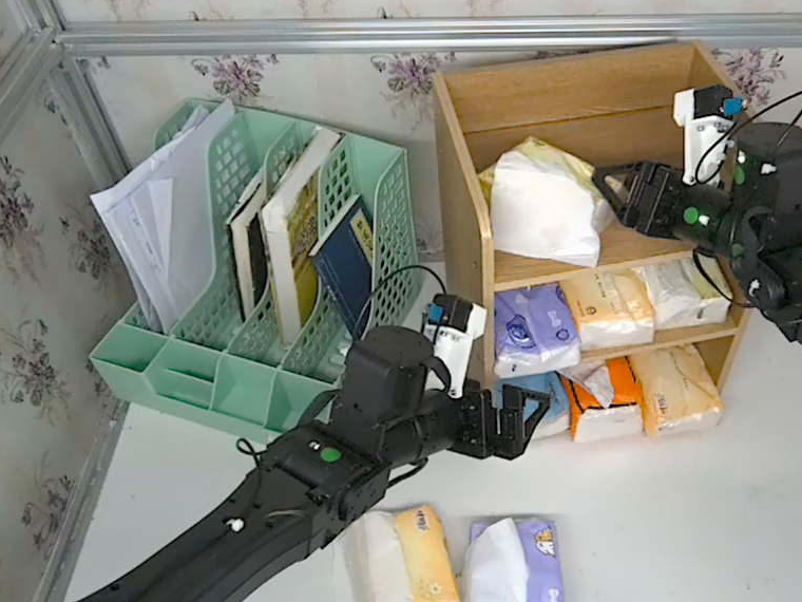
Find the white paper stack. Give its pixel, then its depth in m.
(161, 218), 0.931 m
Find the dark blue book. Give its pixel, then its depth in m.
(343, 260), 1.022 m
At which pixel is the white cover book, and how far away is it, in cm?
(248, 226), 97.4 cm
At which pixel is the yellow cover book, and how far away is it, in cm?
(291, 217), 91.4 cm
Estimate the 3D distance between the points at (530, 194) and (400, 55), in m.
0.379
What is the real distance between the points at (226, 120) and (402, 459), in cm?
58.7
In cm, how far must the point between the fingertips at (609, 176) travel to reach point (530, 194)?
9.5
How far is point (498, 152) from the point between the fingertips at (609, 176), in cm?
11.9
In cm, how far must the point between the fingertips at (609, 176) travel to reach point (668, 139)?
14.8
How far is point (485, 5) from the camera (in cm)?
97.0
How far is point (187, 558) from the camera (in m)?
0.492
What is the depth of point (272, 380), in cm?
97.7
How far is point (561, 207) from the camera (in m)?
0.775
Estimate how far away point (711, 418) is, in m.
0.989
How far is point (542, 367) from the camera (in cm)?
84.7
